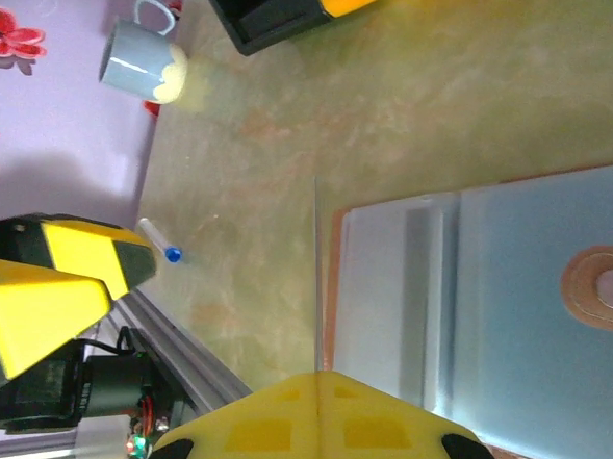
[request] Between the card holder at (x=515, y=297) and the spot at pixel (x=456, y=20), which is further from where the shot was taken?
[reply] It's the spot at pixel (x=456, y=20).
